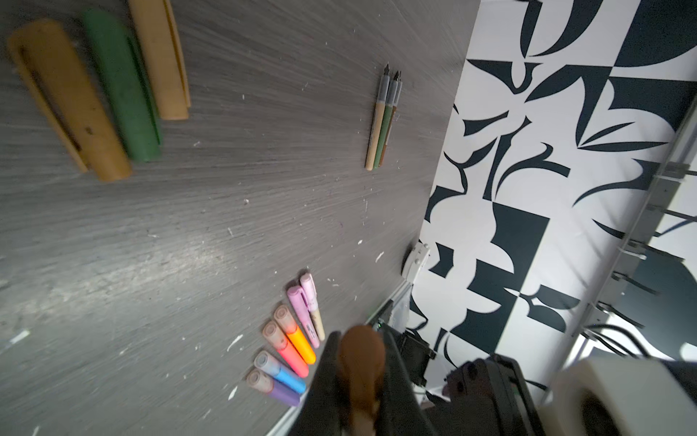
Input: Guess how far point (x=286, y=223) is from the lens. (in centimetres)
Output: 23.9
Input: What's the range from the camera to point (x=437, y=121)? (in centimetres)
Output: 55.9
Input: What's the z-distance of point (x=388, y=283) from the camera? (in centimetres)
Output: 60.4
